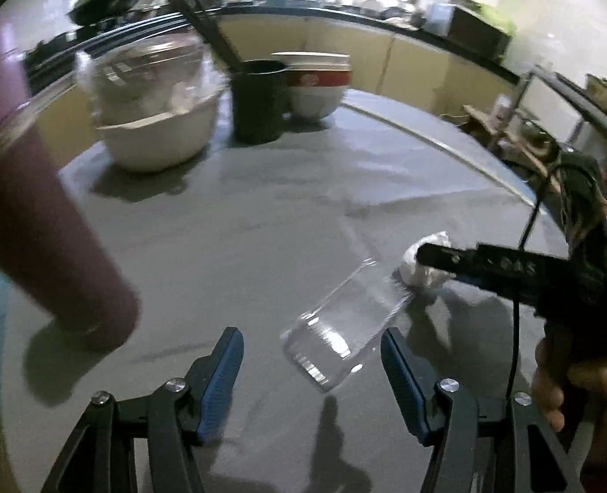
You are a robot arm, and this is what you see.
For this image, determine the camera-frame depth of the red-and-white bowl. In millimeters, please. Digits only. 311
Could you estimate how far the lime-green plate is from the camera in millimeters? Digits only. no lime-green plate visible
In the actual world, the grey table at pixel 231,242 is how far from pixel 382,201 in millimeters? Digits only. 168
